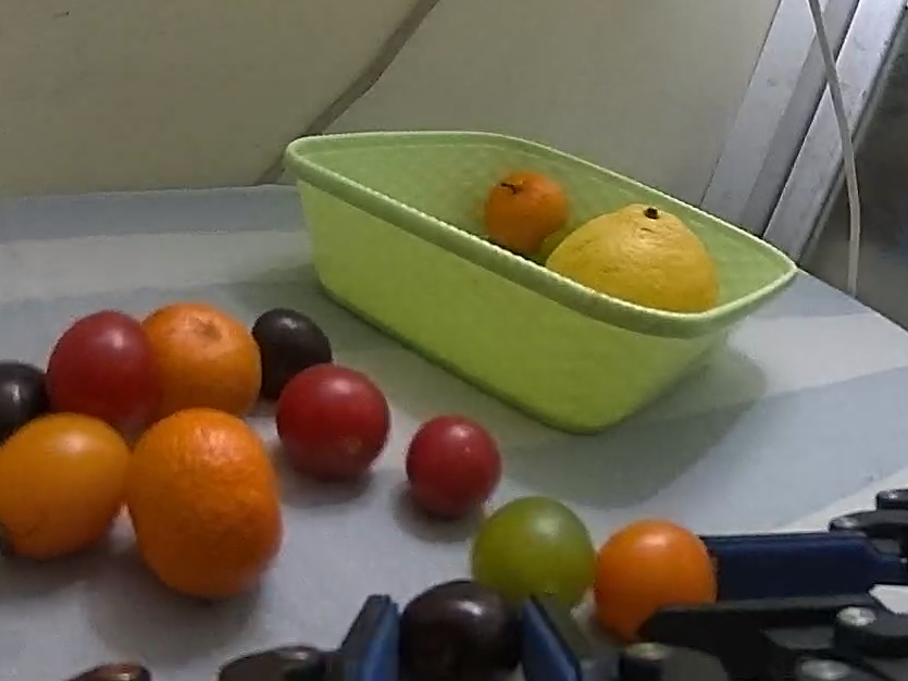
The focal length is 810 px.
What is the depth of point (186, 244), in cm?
32.1
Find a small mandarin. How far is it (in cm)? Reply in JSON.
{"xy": [525, 209], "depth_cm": 36.3}
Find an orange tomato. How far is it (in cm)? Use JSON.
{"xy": [654, 577], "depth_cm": 17.6}
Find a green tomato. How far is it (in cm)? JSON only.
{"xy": [533, 549], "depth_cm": 17.3}
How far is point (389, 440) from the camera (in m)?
0.231
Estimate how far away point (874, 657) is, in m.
0.134
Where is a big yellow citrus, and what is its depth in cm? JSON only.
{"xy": [631, 258], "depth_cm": 26.7}
